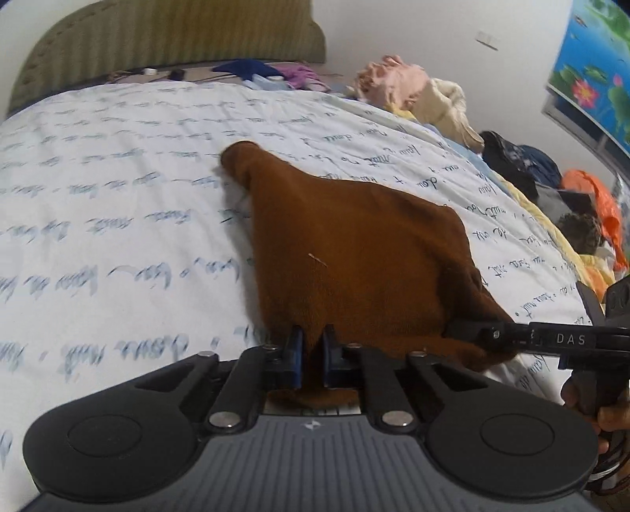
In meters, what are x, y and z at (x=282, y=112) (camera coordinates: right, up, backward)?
(-0.052, 0.280, -0.503)

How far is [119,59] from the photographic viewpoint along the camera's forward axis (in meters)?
0.738

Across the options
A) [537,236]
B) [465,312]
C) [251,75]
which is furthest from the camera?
[251,75]

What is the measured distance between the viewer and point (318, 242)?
0.198 meters

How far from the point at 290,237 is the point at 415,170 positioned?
34.0 cm

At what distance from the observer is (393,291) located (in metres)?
0.204

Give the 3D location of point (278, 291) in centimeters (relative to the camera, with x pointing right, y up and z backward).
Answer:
(-1.9, -1.8, -17.8)

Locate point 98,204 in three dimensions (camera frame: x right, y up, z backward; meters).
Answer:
(-0.210, 0.057, -0.233)

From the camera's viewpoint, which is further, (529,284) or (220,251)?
(529,284)

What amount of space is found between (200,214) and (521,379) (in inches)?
13.55

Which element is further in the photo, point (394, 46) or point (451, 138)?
point (394, 46)

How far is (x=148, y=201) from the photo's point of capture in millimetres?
256

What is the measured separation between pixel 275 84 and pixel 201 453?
0.998 m

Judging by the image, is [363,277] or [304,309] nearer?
[304,309]

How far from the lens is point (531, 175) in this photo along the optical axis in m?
0.779

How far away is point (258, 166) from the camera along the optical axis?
10.16 inches

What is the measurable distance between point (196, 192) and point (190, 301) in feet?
0.453

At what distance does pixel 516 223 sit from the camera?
41.4 cm

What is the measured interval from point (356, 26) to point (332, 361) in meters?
2.434

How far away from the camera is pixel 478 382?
72 mm

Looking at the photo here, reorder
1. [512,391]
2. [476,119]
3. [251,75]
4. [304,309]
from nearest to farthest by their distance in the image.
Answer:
[512,391] < [304,309] < [251,75] < [476,119]

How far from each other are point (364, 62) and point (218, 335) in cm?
231.2

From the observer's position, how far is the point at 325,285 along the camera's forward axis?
0.177 m
